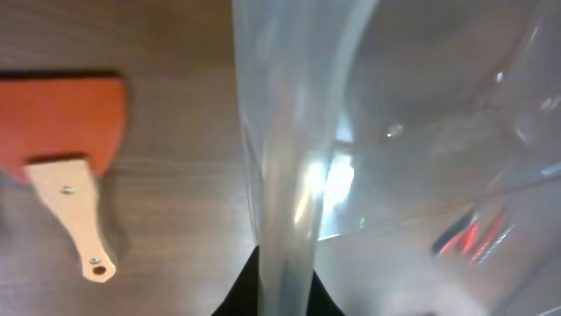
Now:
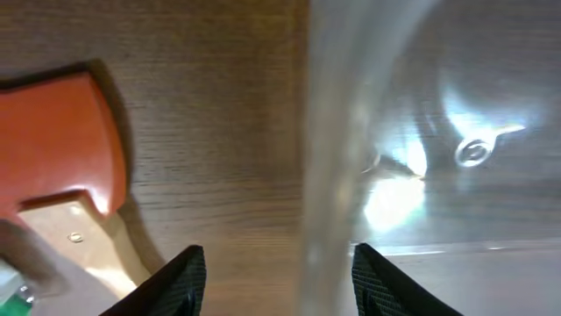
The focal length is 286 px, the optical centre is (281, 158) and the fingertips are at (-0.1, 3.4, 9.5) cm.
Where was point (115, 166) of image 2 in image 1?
[119, 140]
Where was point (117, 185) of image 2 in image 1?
[115, 153]
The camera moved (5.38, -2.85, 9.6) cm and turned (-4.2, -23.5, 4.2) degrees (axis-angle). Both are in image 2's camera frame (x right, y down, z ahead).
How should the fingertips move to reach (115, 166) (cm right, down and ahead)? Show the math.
Match in image 1: (119, 140)
Lens distortion: small
With the camera's turn undone = (119, 140) rotated by (4.2, 23.5, -4.2) degrees = (249, 129)
Parallax in x = 249 - 115 = 134 px
Pixels from centre = 249 - 281 = -32 px
Depth = (focal length * move right - pixels from centre * move ahead) / parallax = (286 * 5.38 - (-32) * 9.6) / 134 = (1538.68 - (-307.2)) / 134 = 1845.88 / 134 = 13.8 cm
Right of the camera = (x - centre x) * depth / focal length = (115 - 281) * 13.8 / 286 = -8.0 cm
Down from the camera = (y - centre y) * depth / focal length = (166 - 158) * 13.8 / 286 = 0.4 cm
Offset = (right, down, depth) - fingertips = (-8.0, 0.4, 13.8) - (-0.1, 3.4, 9.5) = (-7.9, -3.0, 4.3) cm
Between the fingers? no
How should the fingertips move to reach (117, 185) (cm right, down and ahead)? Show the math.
Match in image 1: (115, 153)
Lens distortion: small
With the camera's turn undone = (115, 153) rotated by (4.2, 23.5, -4.2) degrees = (247, 140)
Parallax in x = 247 - 117 = 130 px
Pixels from centre = 247 - 281 = -34 px
Depth = (focal length * move right - pixels from centre * move ahead) / parallax = (286 * 5.38 - (-34) * 9.6) / 130 = (1538.68 - (-326.4)) / 130 = 1865.08 / 130 = 14.3 cm
Right of the camera = (x - centre x) * depth / focal length = (117 - 281) * 14.3 / 286 = -8.2 cm
Down from the camera = (y - centre y) * depth / focal length = (185 - 158) * 14.3 / 286 = 1.4 cm
Offset = (right, down, depth) - fingertips = (-8.2, 1.4, 14.3) - (-0.1, 3.4, 9.5) = (-8.1, -2.0, 4.8) cm
Between the fingers? no
